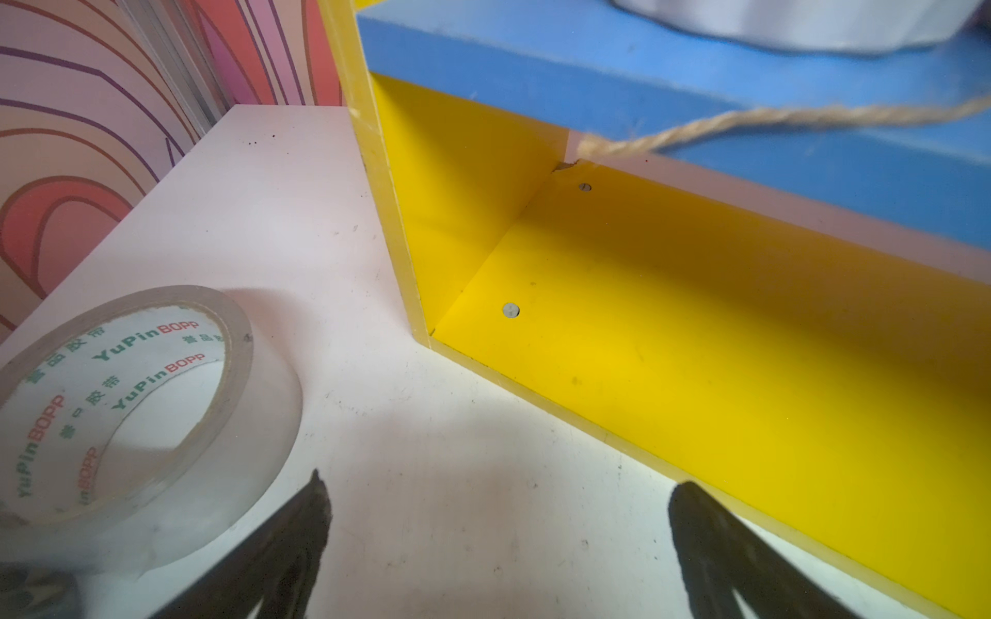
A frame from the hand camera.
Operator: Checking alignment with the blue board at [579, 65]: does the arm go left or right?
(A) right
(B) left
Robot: A
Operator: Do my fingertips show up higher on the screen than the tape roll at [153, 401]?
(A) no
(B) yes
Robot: A
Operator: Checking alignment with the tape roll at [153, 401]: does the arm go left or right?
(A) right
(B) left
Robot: B
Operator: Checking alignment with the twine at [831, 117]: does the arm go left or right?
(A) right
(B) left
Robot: A
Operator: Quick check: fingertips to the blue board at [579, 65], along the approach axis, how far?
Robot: 2.0 centimeters.
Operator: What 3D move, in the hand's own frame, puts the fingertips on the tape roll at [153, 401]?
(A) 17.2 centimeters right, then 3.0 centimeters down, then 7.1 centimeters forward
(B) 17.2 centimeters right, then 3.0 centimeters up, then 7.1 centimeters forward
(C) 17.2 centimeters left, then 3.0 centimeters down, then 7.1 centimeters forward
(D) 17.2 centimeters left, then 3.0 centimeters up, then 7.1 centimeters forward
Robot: C
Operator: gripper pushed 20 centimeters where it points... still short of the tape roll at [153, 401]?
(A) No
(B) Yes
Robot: A
